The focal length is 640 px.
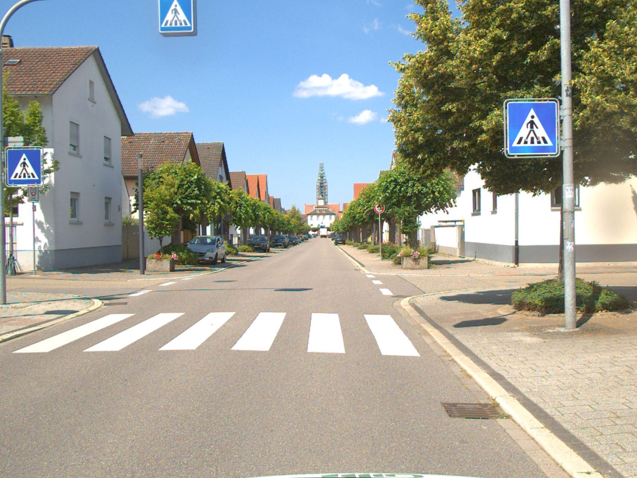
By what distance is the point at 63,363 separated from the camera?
8075mm

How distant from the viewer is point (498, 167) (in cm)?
1227

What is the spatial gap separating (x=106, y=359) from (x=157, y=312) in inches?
191

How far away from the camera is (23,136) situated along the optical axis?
23316 mm

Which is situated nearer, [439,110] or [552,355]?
[552,355]

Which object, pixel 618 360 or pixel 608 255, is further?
pixel 608 255

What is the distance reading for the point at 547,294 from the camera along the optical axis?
11313 millimetres

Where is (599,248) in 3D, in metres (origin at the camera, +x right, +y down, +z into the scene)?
(11.27, 0.36, 25.46)

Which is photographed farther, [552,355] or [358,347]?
[358,347]

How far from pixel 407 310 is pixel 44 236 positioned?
59.2 ft

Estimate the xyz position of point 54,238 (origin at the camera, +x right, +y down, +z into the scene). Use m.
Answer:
(-10.45, -0.02, 25.82)

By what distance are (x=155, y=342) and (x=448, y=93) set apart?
20.7 feet

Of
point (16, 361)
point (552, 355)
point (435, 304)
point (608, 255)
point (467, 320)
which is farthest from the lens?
point (608, 255)

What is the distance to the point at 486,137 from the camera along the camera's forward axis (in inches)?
418

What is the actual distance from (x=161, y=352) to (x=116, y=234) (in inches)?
1020

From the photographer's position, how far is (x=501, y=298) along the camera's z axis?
1411 cm

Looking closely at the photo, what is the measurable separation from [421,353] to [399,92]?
575 cm

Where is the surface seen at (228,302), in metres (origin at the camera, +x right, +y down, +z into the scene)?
(-2.04, 1.38, 14.71)

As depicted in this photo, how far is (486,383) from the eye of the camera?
6825mm

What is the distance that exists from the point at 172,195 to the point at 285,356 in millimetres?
20985

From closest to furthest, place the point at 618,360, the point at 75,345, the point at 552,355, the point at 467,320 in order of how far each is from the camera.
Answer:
the point at 618,360 → the point at 552,355 → the point at 75,345 → the point at 467,320

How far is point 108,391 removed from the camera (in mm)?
6498

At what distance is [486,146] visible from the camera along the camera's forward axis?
1067cm
